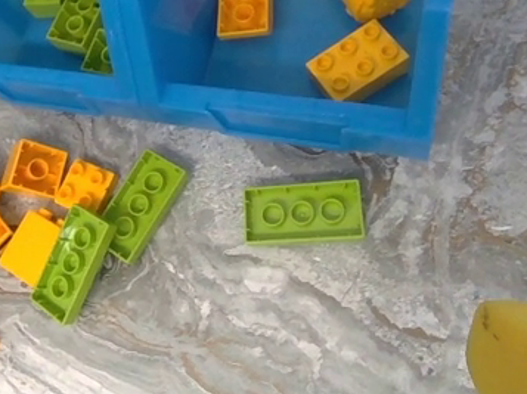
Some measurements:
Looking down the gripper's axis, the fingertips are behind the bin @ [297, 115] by 19.4 centimetres.
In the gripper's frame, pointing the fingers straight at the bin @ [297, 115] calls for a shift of 5.9 centimetres right and 5.3 centimetres down.
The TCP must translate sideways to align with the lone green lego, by 6.8 centimetres right.
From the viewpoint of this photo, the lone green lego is 31.8 centimetres away.
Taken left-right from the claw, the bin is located 5.9 centimetres right.
